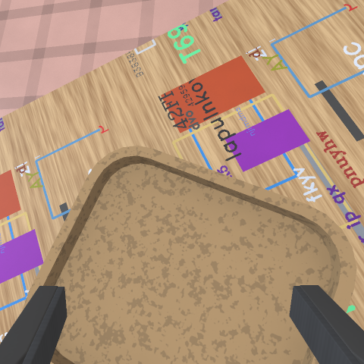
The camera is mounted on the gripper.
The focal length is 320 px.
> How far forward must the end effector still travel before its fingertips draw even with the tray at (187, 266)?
7.6 cm
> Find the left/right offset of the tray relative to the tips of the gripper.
1.4 cm right
